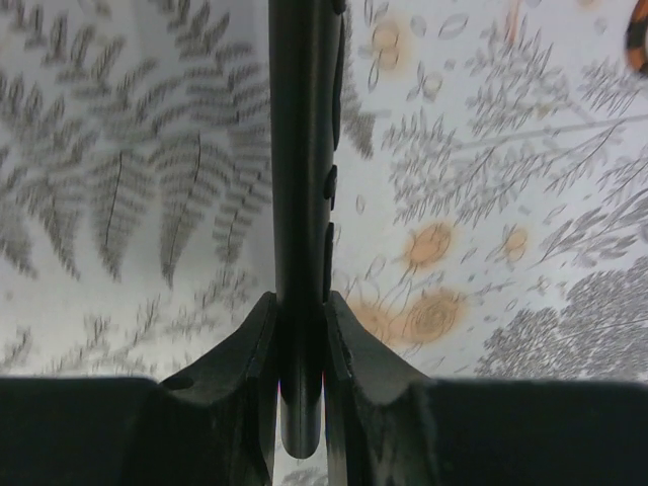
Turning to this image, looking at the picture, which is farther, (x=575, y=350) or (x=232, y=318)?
(x=575, y=350)

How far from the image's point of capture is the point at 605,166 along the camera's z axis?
19.8cm

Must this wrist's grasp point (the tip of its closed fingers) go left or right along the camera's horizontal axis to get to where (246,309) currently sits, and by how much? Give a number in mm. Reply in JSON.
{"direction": "left", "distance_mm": 23}

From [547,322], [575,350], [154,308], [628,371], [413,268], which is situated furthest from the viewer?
[628,371]

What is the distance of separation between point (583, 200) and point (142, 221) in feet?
0.617

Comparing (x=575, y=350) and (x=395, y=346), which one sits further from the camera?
(x=575, y=350)

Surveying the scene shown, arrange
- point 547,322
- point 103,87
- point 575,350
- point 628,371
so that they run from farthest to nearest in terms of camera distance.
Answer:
1. point 628,371
2. point 575,350
3. point 547,322
4. point 103,87

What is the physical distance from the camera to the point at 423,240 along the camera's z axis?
0.184 metres

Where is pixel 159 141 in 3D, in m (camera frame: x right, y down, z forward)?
(-0.051, -0.031, 0.133)

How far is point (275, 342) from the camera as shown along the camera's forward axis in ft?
0.375

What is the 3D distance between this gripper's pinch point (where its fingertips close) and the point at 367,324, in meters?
0.055

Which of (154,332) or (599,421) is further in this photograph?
(154,332)

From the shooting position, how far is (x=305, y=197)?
108mm

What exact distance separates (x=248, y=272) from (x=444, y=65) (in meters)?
0.101

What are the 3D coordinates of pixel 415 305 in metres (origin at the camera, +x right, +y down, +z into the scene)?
(0.041, 0.028, 0.198)

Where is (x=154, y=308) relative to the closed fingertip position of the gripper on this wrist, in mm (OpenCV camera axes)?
(-55, 4, 9)

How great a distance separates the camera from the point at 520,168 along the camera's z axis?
0.183 metres

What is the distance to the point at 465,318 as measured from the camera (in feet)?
0.697

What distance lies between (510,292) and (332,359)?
0.152 m

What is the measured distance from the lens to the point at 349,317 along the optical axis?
116 millimetres

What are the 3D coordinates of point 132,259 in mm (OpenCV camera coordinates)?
(-66, 6, 147)

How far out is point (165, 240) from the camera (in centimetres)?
14.8

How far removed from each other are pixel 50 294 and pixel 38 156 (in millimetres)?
47

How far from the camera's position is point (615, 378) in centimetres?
28.1

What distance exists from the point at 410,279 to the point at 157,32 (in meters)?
0.133

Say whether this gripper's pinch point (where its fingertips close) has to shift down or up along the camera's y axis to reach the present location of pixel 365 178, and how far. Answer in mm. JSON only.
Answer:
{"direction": "up", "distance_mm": 44}

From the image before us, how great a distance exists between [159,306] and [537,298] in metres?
0.179
